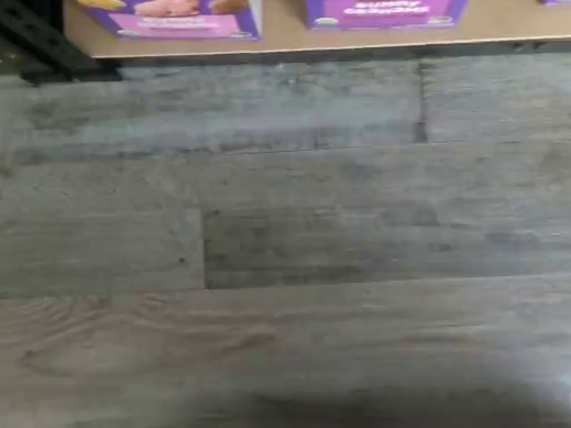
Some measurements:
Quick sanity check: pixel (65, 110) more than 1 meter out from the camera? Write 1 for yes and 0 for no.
0

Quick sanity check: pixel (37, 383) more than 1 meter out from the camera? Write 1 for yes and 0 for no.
0

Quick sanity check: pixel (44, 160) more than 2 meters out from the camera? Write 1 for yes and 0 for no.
0

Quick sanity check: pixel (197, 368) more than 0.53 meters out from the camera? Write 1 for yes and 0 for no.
1

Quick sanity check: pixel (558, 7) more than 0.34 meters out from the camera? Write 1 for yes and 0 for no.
1

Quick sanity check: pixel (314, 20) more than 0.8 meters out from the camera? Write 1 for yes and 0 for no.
0

